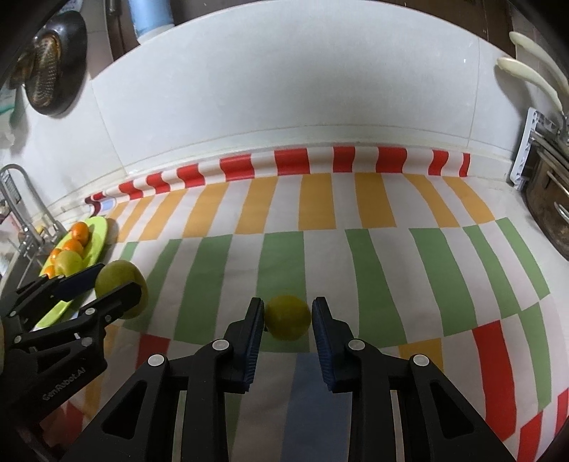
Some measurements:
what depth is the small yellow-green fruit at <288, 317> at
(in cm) 10.4 cm
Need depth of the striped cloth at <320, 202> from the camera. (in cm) 24.2 cm
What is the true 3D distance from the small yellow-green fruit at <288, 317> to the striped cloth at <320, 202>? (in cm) 16.5 cm
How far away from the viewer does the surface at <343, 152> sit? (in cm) 25.5 cm
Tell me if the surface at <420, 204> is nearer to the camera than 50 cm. Yes
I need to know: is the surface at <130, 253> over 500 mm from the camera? No
